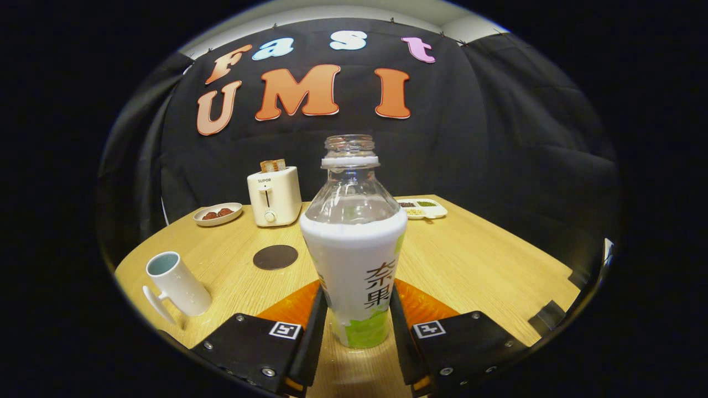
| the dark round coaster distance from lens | 30.2 centimetres. |
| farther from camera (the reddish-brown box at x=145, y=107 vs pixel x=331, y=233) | Not found. |
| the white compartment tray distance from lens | 50.5 centimetres. |
